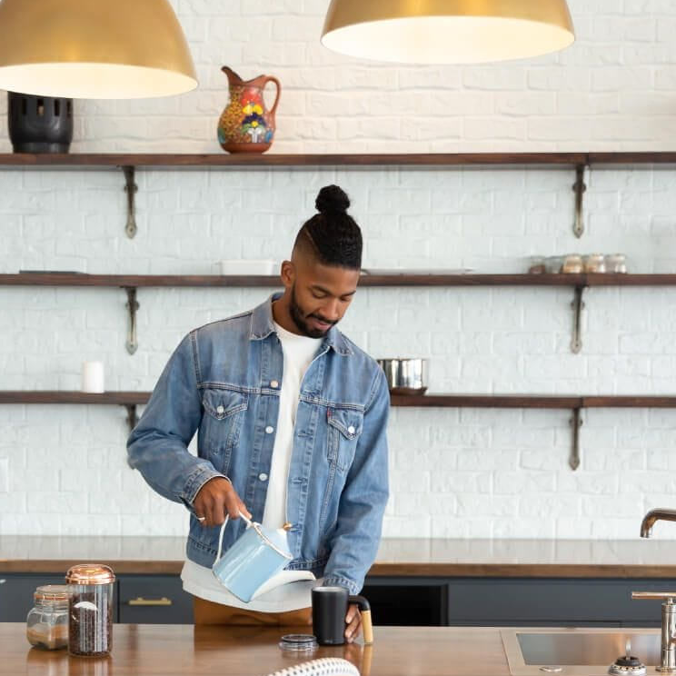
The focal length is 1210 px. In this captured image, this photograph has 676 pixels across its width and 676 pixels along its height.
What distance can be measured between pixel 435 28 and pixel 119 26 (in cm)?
56

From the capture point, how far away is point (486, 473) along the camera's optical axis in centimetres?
408

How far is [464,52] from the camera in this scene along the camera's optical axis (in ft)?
6.93

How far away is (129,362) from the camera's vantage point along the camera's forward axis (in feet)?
13.4

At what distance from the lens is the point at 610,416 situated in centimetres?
406

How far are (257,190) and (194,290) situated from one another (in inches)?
15.6

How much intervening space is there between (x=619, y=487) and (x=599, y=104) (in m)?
1.28

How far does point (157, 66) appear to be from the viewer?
2125 millimetres

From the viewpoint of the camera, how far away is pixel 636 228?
4031 mm

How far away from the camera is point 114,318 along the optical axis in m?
4.08

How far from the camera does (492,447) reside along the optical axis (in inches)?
161

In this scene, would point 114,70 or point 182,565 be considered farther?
point 182,565

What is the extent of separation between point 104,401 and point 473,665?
2062 mm

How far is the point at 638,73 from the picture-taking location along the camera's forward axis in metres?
4.04

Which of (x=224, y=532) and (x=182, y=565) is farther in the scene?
(x=182, y=565)

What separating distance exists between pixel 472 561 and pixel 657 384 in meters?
0.96

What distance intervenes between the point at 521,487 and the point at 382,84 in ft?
4.69

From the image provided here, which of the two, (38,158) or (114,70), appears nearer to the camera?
(114,70)

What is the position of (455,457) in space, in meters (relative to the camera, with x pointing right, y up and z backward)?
(0.40, -0.40, -4.09)

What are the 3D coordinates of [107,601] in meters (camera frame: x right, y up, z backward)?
(-0.40, -0.46, -2.11)

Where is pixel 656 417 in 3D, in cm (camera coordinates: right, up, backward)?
(106, -26, -407)
